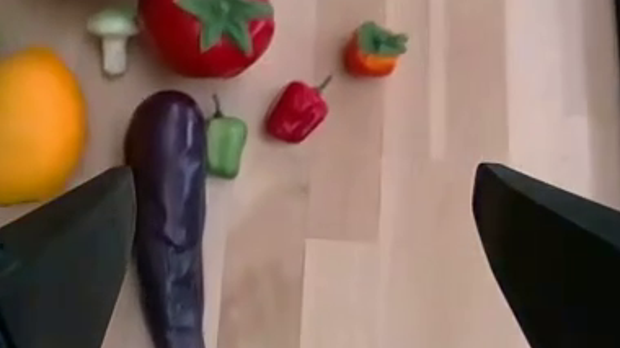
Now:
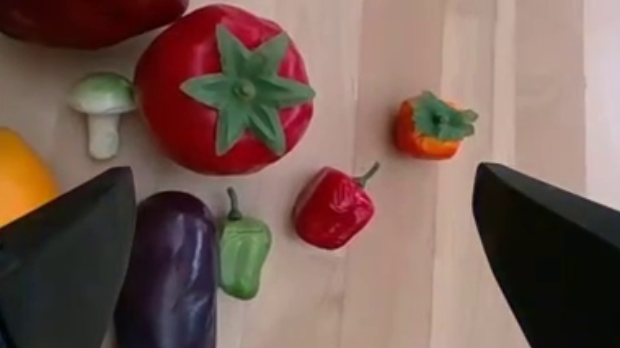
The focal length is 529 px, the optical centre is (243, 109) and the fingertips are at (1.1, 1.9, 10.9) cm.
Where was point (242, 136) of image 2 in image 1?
[219, 40]
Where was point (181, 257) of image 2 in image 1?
[177, 134]
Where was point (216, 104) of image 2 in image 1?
[199, 15]
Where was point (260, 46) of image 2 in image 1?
out of view
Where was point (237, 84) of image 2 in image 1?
[215, 2]
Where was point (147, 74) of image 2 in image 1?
[147, 1]
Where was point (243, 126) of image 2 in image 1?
[221, 33]
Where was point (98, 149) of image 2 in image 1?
[111, 65]
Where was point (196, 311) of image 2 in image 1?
[191, 172]
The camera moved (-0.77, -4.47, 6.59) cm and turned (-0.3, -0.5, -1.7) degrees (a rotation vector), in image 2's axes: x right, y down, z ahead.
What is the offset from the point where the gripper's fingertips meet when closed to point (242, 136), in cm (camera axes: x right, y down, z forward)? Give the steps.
Match in image 1: (219, 40)
Lens distortion: small
Corrected for the turn = (219, 40) rotated by (0.3, 0.5, 1.7) degrees = (226, 37)
Disparity in y = 37 - 136 = -99 px
Pixels from centre = 37 - 109 = -72 px
Depth = (focal length * move down - pixels from centre * move ahead) / disparity = (529 * (-4.47) - (-72) * 6.59) / (-99) = (-2364.63 - (-474.48)) / (-99) = -1890.15 / (-99) = 19.1 cm
Right of the camera = (x - centre x) * depth / focal length = (242 - 243) * 19.1 / 529 = 0.0 cm
Down from the camera = (y - centre y) * depth / focal length = (136 - 109) * 19.1 / 529 = 1.0 cm
From the fingertips = (right, down, depth) - fingertips = (0.0, 1.0, 19.1) - (1.1, 1.9, 10.9) = (-1.1, -0.9, 8.2) cm
Between the fingers? no
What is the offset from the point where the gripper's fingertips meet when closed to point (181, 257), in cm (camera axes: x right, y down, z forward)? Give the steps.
Match in image 1: (177, 134)
Lens distortion: small
Corrected for the turn = (177, 134) rotated by (0.3, 0.5, 1.7) degrees = (181, 129)
Disparity in y = 129 - 257 = -128 px
Pixels from centre = 129 - 109 = 20 px
Depth = (focal length * move down - pixels from centre * move ahead) / disparity = (529 * (-4.47) - 20 * 6.59) / (-128) = (-2364.63 - 131.8) / (-128) = -2496.43 / (-128) = 19.5 cm
Right of the camera = (x - centre x) * depth / focal length = (181 - 243) * 19.5 / 529 = -2.3 cm
Down from the camera = (y - centre y) * depth / focal length = (257 - 109) * 19.5 / 529 = 5.5 cm
From the fingertips = (right, down, depth) - fingertips = (-2.3, 5.5, 19.5) - (1.1, 1.9, 10.9) = (-3.4, 3.6, 8.6) cm
Between the fingers? no
